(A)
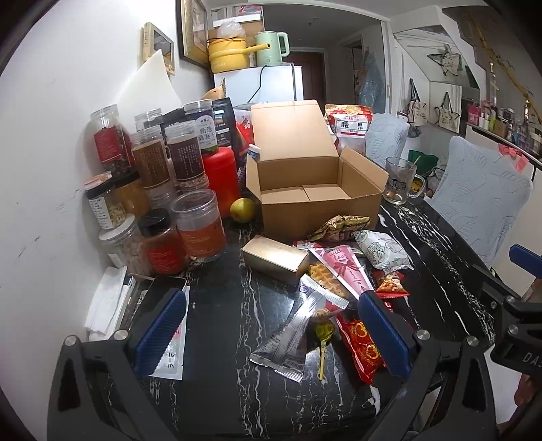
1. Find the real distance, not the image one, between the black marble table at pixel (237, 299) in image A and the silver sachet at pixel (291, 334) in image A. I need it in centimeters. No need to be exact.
12 centimeters
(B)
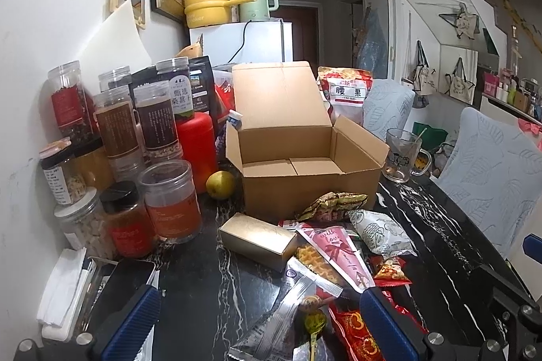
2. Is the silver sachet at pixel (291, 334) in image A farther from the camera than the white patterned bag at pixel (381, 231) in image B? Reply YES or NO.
NO
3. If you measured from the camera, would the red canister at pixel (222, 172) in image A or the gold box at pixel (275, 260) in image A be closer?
the gold box
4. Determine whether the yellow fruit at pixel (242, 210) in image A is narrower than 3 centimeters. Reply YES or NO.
NO
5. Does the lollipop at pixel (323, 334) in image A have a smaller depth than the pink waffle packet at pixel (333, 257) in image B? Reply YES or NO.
YES
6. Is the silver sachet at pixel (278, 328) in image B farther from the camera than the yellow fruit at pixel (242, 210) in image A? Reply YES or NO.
NO
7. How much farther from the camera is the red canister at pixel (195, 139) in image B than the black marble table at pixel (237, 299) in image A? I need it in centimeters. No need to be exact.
11 centimeters
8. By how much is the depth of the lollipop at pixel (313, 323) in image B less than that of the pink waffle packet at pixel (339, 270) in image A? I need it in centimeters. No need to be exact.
5 centimeters
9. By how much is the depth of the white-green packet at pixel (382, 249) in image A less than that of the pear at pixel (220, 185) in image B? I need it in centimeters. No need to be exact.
14 centimeters
